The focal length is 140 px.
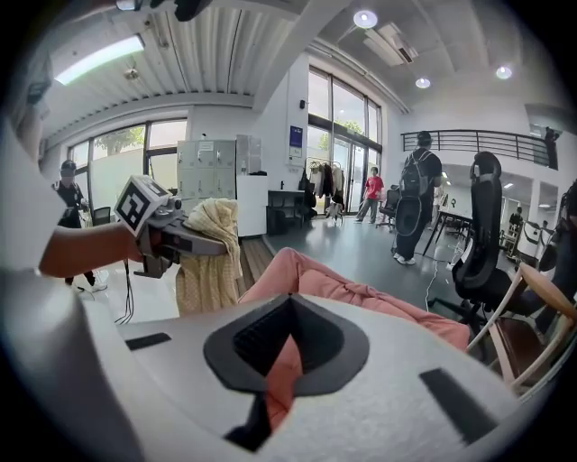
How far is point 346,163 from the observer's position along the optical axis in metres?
3.832

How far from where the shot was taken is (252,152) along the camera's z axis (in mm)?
2068

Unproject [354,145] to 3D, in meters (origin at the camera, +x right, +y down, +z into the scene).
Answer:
(2.100, -2.648, 3.789)

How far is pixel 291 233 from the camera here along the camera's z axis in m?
2.592

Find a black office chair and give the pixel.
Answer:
(478, 244)

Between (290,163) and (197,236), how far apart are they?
2.993 meters

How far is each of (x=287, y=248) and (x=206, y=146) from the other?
2.184 meters

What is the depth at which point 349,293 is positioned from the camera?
366mm

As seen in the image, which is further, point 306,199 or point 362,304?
point 306,199

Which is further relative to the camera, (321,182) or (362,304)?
(321,182)

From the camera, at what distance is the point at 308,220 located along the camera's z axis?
3373 mm

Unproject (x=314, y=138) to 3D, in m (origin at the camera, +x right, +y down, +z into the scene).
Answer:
(0.629, -2.316, 3.156)

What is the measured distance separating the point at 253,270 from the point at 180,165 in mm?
1895

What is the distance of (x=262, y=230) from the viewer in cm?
243.6

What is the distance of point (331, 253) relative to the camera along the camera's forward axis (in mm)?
1888

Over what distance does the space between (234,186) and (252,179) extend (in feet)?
1.057

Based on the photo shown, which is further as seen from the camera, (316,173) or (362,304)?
(316,173)

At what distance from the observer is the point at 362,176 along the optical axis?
4252 millimetres

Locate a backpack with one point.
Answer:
(413,178)
